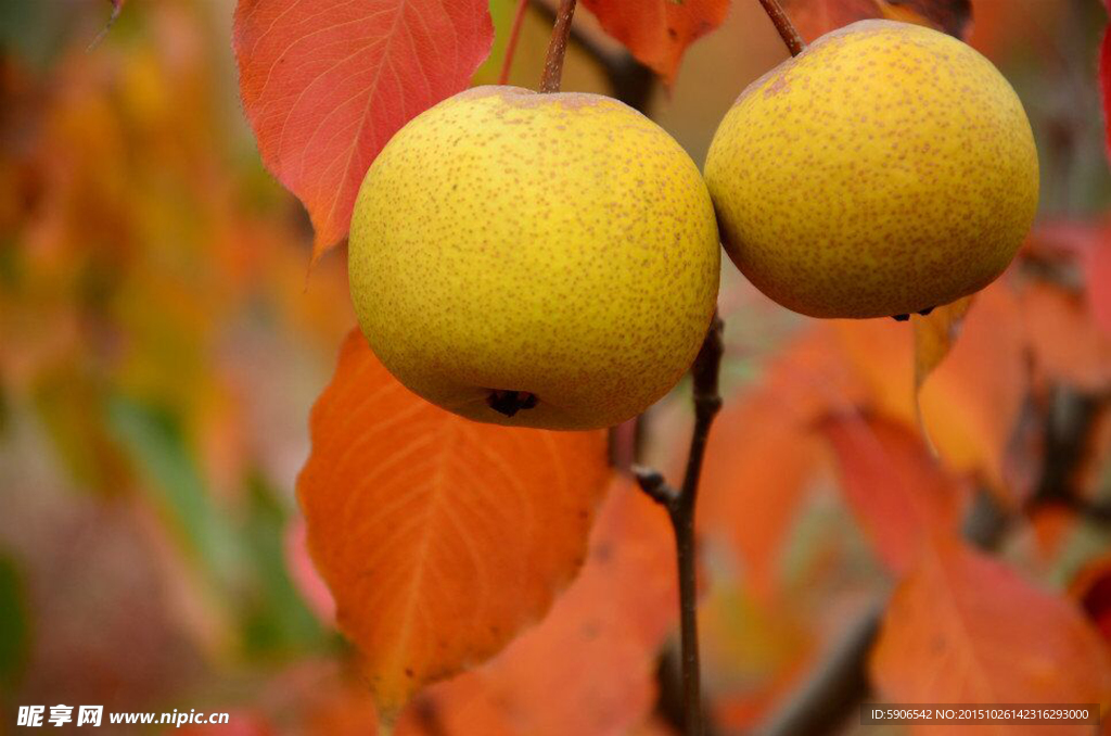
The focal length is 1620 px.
Q: Any idea how wide the pear with speckles at (x=535, y=257) is?
[1] 2 cm
[2] 8 cm
[3] 4 cm
[4] 13 cm
A: [2] 8 cm
Q: Guess how far the pear with speckles at (x=535, y=257) is from the lens.
[1] 32 cm
[2] 58 cm
A: [1] 32 cm
